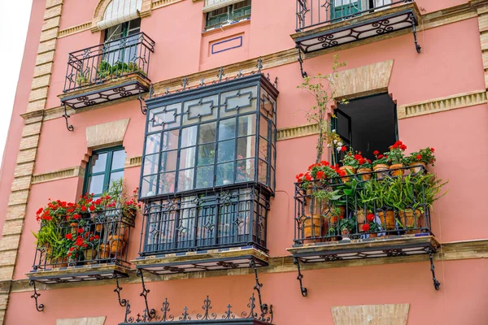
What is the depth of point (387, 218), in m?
8.242
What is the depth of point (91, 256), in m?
10.648
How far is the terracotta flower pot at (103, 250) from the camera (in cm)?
1048.4
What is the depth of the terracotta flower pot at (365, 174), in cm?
865.6
